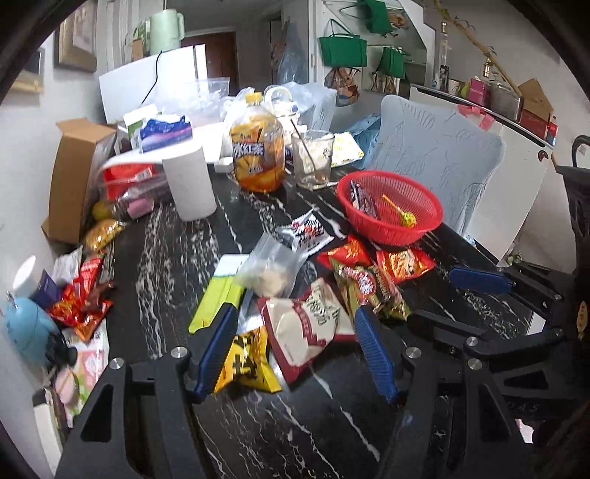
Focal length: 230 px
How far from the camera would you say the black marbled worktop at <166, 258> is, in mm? Around 318mm
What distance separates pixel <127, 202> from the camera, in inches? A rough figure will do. Around 15in
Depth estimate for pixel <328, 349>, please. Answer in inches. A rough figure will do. Around 9in
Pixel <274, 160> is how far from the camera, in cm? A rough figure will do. Around 40cm
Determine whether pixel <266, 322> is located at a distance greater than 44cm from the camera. No
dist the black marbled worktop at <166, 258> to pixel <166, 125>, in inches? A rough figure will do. Around 14in
